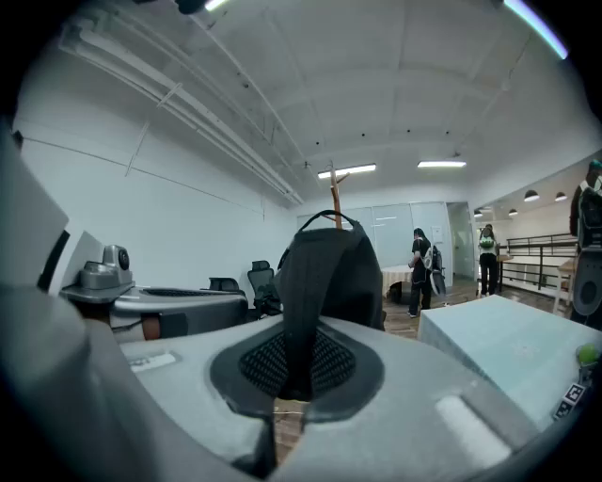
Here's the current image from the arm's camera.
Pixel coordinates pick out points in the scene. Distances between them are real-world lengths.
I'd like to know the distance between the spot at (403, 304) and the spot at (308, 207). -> 11.3 ft.
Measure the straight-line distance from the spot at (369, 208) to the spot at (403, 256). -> 5.0 ft.
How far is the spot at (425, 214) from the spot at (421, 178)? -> 3.4 ft.
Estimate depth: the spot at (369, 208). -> 11.6 ft.
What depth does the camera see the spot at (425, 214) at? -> 10.0 ft.
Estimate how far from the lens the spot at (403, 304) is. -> 8.2 ft.
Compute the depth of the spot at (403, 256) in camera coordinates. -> 10.5 ft.
